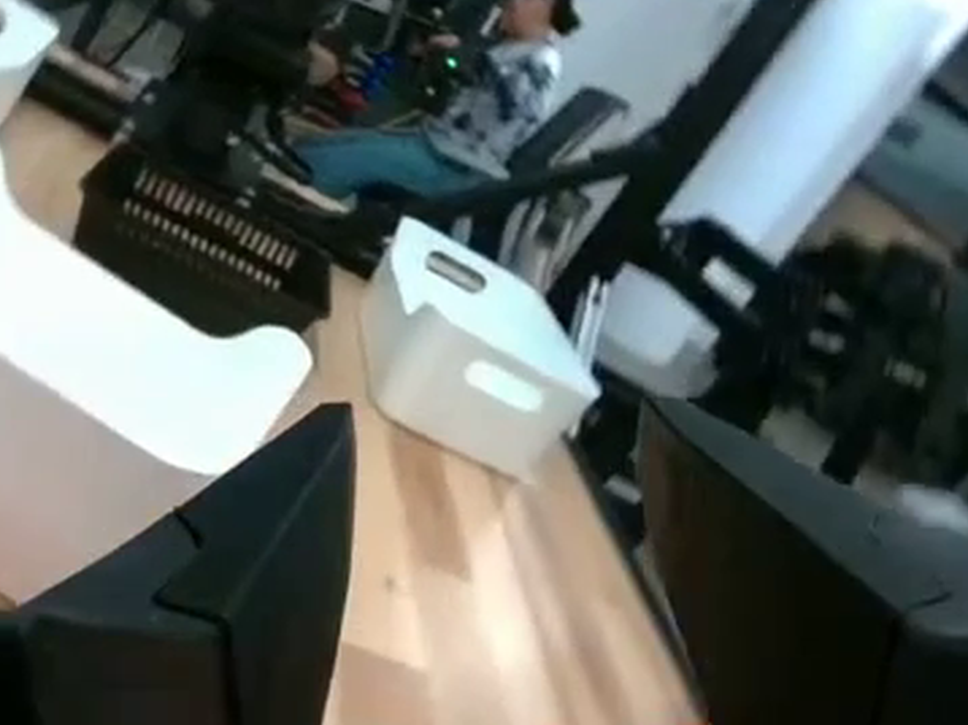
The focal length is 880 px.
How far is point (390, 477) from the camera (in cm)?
52.0
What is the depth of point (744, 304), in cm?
94.5
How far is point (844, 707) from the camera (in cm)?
6.3
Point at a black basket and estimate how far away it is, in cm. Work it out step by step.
Location: (217, 263)
Opposite edges: (82, 182), (313, 322)
Apparent span = sqrt((313 - 82)**2 + (322 - 182)**2) = 270 px
Physical span ~ 15.4 cm
Distance from the camera = focal length * physical span / apparent span = 880 * 15.4 / 270 = 50.2 cm
